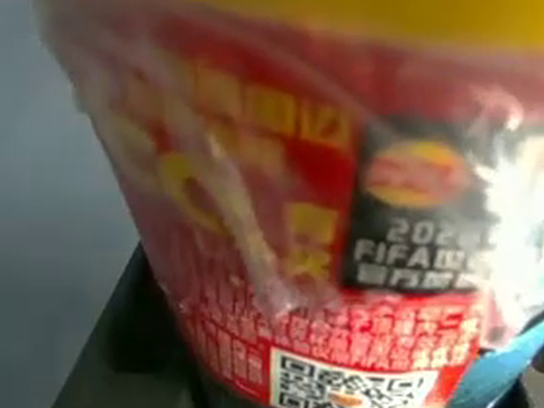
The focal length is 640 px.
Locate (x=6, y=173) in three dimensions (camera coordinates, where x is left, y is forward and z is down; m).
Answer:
(0.105, 0.253, -0.012)

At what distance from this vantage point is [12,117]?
267 mm

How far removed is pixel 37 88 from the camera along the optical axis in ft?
0.911

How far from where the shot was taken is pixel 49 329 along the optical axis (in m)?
0.222

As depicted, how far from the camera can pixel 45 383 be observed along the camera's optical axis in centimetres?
21.2

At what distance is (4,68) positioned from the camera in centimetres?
28.2

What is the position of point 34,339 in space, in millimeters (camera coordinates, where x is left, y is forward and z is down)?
(82, 220, 47)

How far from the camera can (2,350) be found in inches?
8.54

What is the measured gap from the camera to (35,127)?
0.265 metres

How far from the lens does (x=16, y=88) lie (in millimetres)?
276

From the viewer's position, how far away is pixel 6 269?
23.2 centimetres
